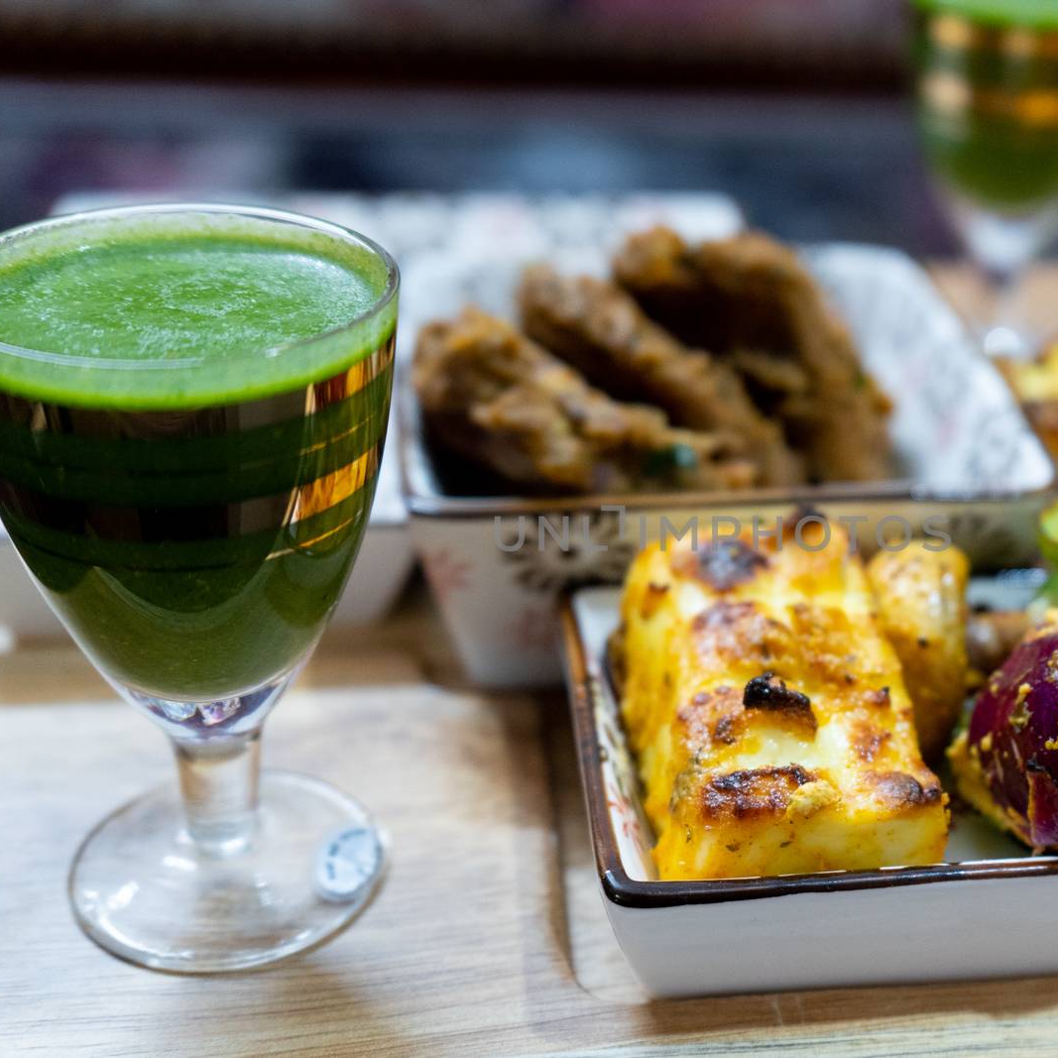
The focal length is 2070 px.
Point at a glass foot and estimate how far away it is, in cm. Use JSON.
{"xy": [227, 880], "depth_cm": 31.3}
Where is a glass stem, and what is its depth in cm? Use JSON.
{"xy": [219, 790], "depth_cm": 31.3}
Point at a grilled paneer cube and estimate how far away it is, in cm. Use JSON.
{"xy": [771, 713], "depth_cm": 29.6}
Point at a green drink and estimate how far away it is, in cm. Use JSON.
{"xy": [174, 441], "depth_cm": 26.5}
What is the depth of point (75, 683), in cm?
35.5
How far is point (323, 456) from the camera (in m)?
0.28
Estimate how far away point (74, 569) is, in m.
0.28
